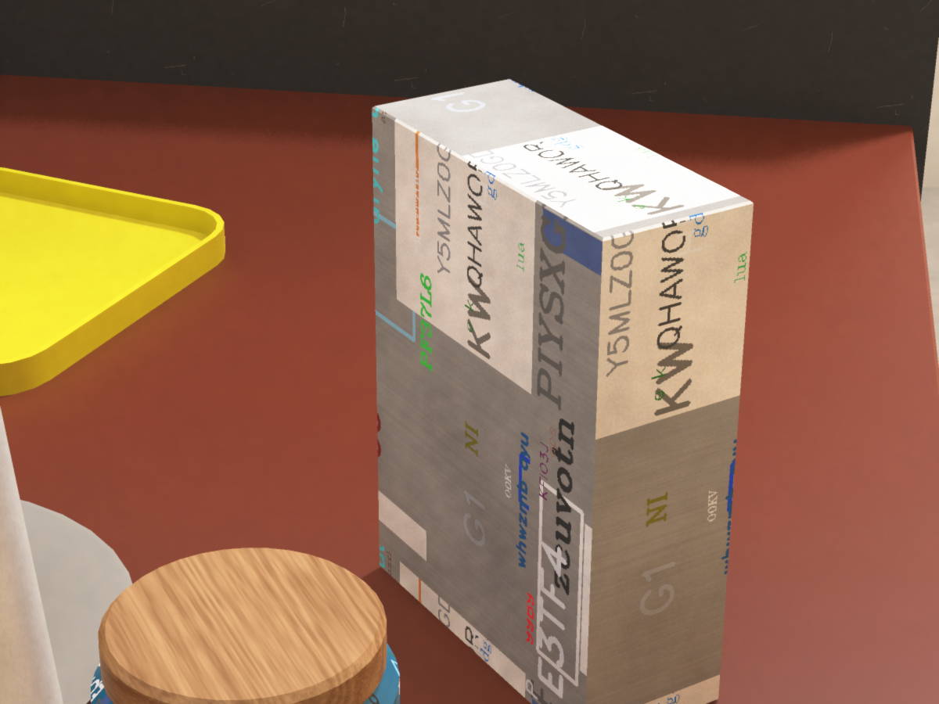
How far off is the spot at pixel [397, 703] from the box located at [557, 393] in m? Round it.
0.15
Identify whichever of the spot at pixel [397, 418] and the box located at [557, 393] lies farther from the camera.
spot at pixel [397, 418]
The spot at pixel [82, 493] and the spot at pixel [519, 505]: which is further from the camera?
spot at pixel [82, 493]
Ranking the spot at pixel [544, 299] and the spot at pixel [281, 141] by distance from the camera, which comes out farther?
spot at pixel [281, 141]
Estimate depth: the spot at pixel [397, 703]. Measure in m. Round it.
0.57
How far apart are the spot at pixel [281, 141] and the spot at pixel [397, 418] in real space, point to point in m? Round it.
0.52
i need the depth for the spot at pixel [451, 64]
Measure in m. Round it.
1.34
